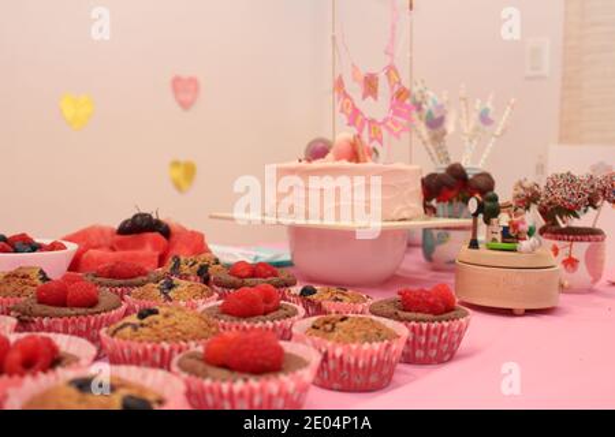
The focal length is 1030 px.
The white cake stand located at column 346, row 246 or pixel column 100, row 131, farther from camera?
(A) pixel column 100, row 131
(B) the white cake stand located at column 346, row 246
A
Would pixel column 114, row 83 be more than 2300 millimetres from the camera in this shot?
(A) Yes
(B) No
B
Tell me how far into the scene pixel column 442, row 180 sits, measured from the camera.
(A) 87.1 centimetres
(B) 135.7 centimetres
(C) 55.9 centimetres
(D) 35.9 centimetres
B
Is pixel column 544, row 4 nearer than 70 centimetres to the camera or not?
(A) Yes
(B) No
B
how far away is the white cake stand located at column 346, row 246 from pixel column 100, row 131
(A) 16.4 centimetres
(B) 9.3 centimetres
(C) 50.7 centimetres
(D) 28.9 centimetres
C
